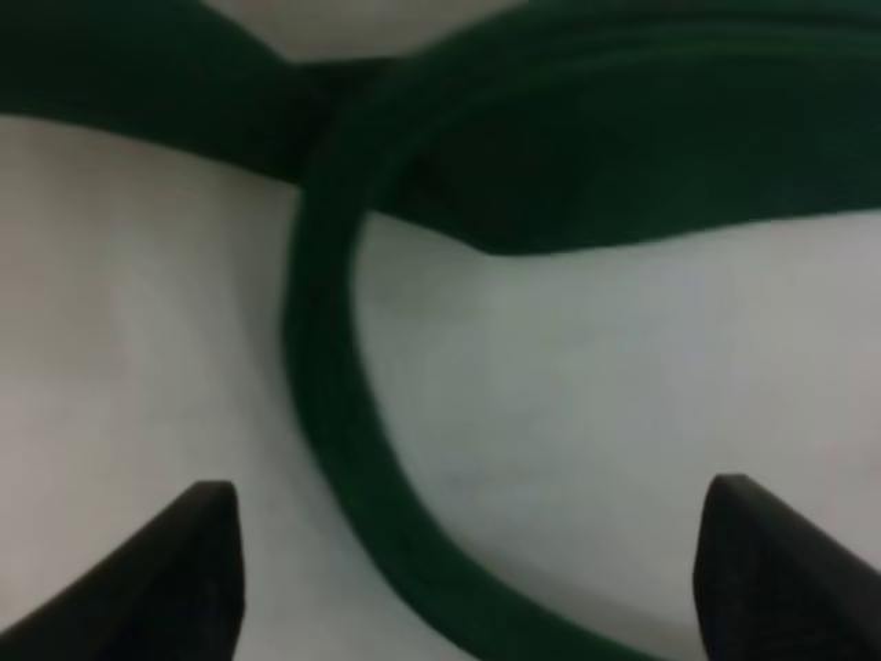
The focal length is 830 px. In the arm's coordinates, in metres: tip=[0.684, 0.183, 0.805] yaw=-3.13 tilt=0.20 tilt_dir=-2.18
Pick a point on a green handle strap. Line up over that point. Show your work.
Green handle strap: pixel (560, 127)
Spot straight below the gripper: (432, 416)
Offset right in the image ≈ 0.026 m
Offset up in the image ≈ 0.059 m
Image right, in the arm's axes = (cos(yaw), sin(yaw)) = (cos(-3.13), sin(-3.13)) = (-1.000, -0.012)
Image up, in the arm's axes = (-sin(yaw), cos(yaw)) = (0.012, -1.000)
Move = offset right × image right + offset up × image up = 0.026 × (-1.000, -0.012) + 0.059 × (0.012, -1.000) = (-0.025, -0.059) m
Goal = tip + move = (0.684, 0.183) + (-0.025, -0.059) = (0.659, 0.124) m
Distance to move = √((-0.025)² + (-0.059)²) = 0.064 m
Lined up to begin with (within 0.02 m)? 0.064 ≥ 0.02, so no
